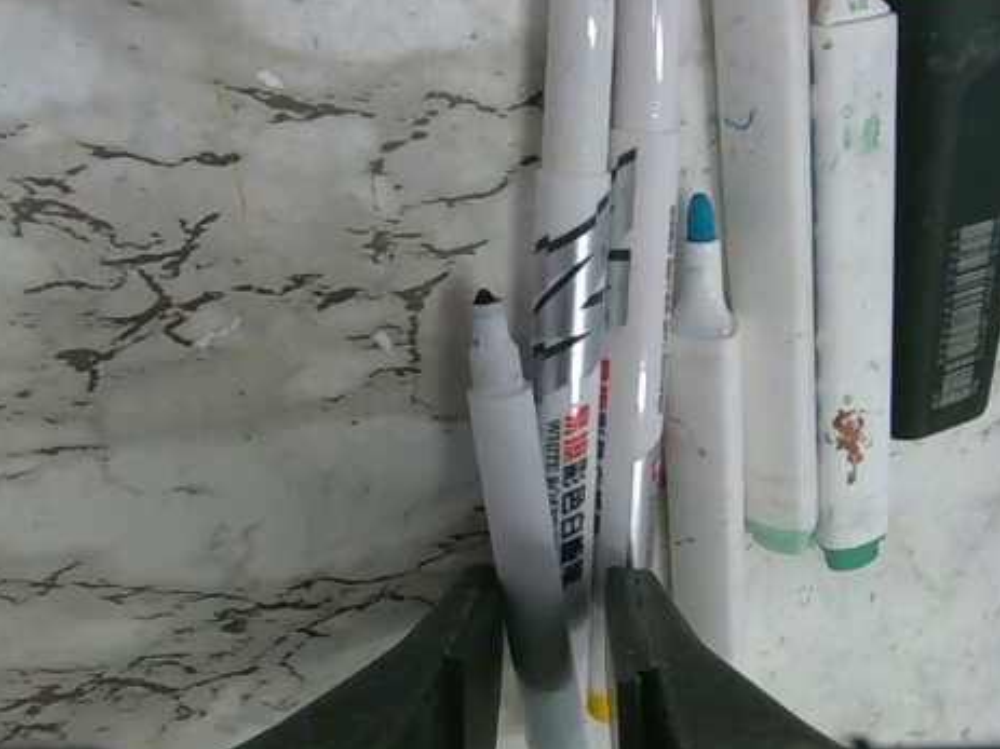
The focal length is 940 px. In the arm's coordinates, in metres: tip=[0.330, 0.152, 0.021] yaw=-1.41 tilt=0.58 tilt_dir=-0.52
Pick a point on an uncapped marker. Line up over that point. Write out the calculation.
Uncapped marker: pixel (510, 486)
Where the gripper would land: (558, 585)
Gap right in the picture ≈ -0.009 m
Gap up in the picture ≈ 0.022 m
Picture right, in the arm's axes = (cos(yaw), sin(yaw)) = (cos(-1.41), sin(-1.41)) = (0.160, -0.987)
Picture up, in the arm's axes = (-sin(yaw), cos(yaw)) = (0.987, 0.160)
Move = gap right × picture right + gap up × picture up = -0.009 × (0.160, -0.987) + 0.022 × (0.987, 0.160) = (0.020, 0.012) m
Goal = tip + move = (0.330, 0.152) + (0.020, 0.012) = (0.350, 0.164) m
Distance to move = √(0.020² + 0.012²) = 0.023 m
Already lined up (within 0.02 m)? 0.023 ≥ 0.02, so no
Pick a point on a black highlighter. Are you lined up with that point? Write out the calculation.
Black highlighter: pixel (964, 184)
Where the gripper would land: (558, 585)
Gap right in the picture ≈ 0.062 m
Gap up in the picture ≈ 0.060 m
Picture right, in the arm's axes = (cos(yaw), sin(yaw)) = (cos(-1.41), sin(-1.41)) = (0.160, -0.987)
Picture up, in the arm's axes = (-sin(yaw), cos(yaw)) = (0.987, 0.160)
Move = gap right × picture right + gap up × picture up = 0.062 × (0.160, -0.987) + 0.060 × (0.987, 0.160) = (0.069, -0.052) m
Goal = tip + move = (0.330, 0.152) + (0.069, -0.052) = (0.399, 0.100) m
Distance to move = √(0.069² + (-0.052)²) = 0.086 m
Lined up (within 0.02 m)? 0.086 ≥ 0.02, so no
